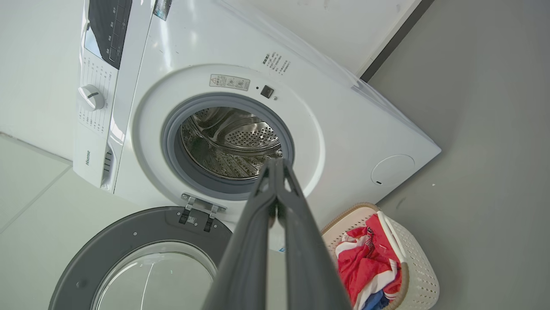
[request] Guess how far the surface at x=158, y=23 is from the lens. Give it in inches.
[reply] 14.3in.
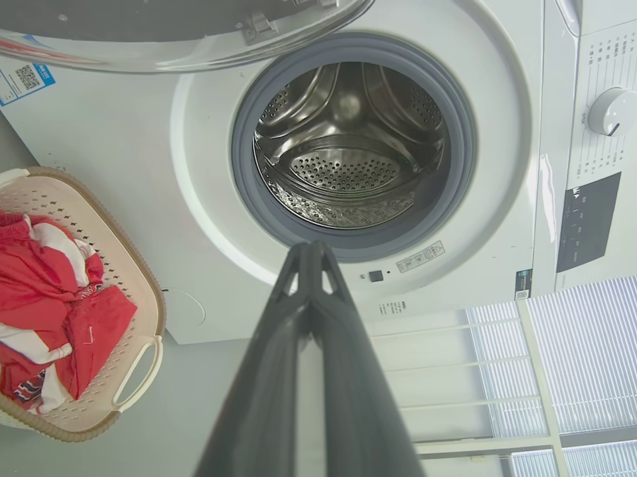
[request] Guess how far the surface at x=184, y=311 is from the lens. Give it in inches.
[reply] 25.7in.
